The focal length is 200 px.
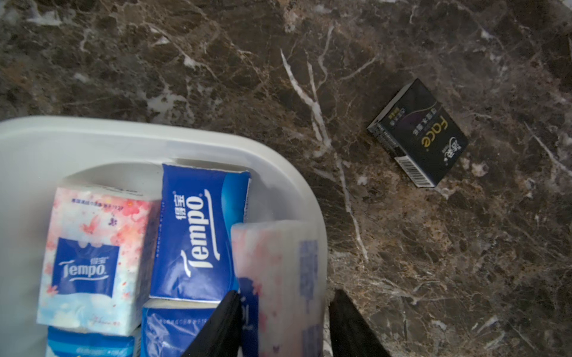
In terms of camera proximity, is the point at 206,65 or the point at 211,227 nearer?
the point at 211,227

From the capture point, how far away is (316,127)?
15.9 cm

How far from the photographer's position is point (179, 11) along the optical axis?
14.6 centimetres

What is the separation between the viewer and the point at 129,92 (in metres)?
0.14

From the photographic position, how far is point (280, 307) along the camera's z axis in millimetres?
77

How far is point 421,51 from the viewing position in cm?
16.9

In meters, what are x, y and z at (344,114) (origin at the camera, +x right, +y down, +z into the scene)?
(0.050, -0.052, 0.162)

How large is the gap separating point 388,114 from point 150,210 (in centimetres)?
16.6

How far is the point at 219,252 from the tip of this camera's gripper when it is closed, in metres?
0.04

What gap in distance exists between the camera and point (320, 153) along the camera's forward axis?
16.0 centimetres

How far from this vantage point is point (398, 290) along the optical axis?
0.554 feet

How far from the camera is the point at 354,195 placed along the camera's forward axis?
0.16 meters

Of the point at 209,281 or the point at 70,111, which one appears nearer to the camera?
the point at 209,281

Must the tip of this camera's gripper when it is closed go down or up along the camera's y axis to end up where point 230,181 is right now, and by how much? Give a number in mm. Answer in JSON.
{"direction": "up", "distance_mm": 52}

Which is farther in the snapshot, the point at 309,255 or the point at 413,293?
the point at 413,293

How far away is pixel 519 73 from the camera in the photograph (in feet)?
0.59

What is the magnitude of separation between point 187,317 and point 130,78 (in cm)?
15.4

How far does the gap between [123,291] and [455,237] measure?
249 millimetres

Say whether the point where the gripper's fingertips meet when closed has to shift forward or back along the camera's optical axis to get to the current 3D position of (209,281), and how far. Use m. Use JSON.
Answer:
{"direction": "forward", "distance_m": 0.021}

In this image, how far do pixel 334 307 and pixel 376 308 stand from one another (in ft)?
0.36

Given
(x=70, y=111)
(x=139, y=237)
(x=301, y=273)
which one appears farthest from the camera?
(x=70, y=111)

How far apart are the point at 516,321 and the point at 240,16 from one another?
343 millimetres

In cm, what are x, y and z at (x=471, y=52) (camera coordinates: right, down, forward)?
(16.4, -10.7, 17.5)

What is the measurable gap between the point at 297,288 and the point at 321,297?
0.01 m

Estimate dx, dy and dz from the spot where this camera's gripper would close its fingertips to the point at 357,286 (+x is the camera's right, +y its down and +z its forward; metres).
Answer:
(0.061, 0.028, 0.069)

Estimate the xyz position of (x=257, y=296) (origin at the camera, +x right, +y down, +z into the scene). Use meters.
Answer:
(-0.010, 0.042, 0.079)

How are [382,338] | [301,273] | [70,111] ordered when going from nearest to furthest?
[301,273] → [70,111] → [382,338]
